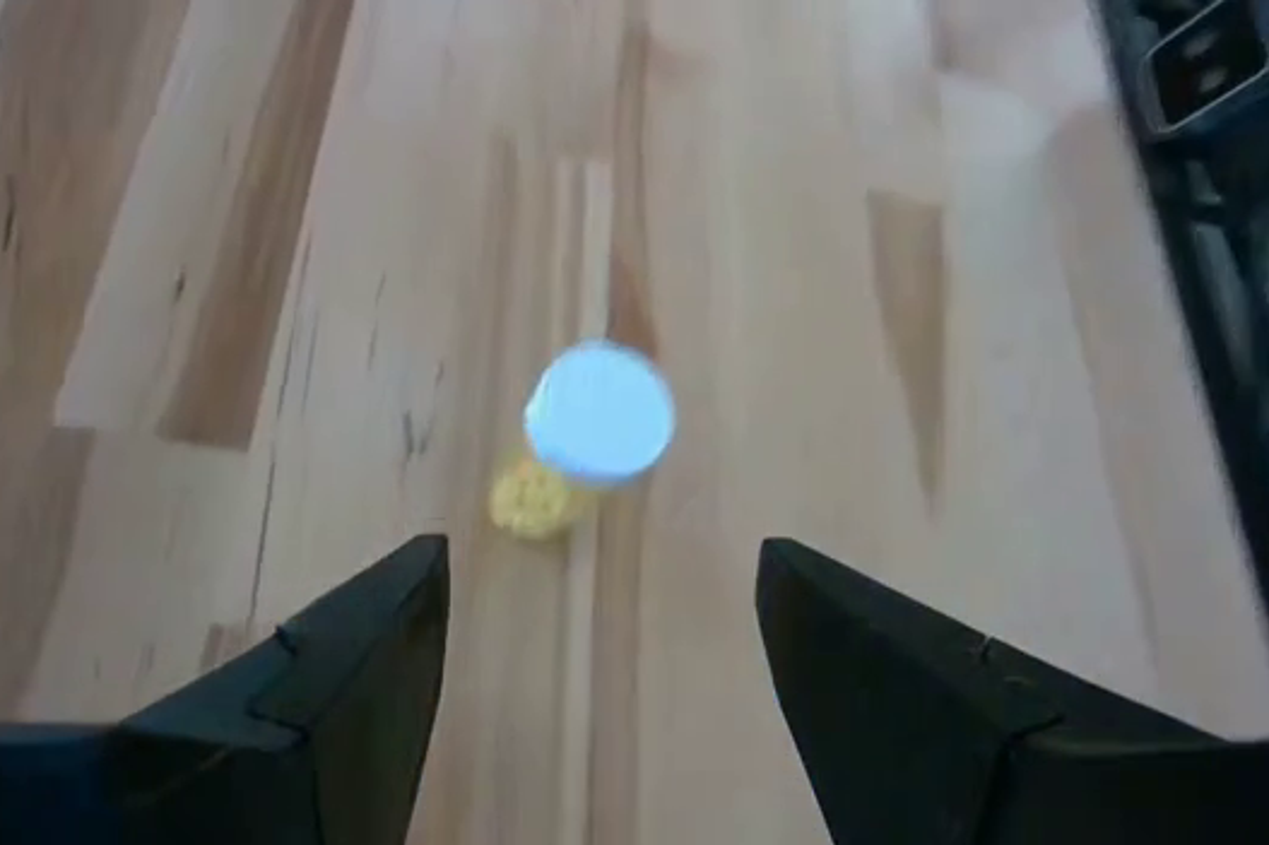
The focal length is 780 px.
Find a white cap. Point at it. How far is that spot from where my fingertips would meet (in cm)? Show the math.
Where the fingertips would meet: pixel (619, 576), depth: about 11.0 cm
White cap: pixel (598, 408), depth: about 14.2 cm
Ahead = object depth - fingertip depth = 14.2 - 11.0 = 3.2 cm
Right of the fingertips: about -0.1 cm
Down from the fingertips: about -2.5 cm
Total distance = sqrt(ahead^2 + right^2 + down^2) = sqrt(3.2^2 + (-0.1)^2 + (-2.5)^2) = 4.1 cm
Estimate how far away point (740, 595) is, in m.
0.206
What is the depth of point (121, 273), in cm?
19.2
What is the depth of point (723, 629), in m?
0.201
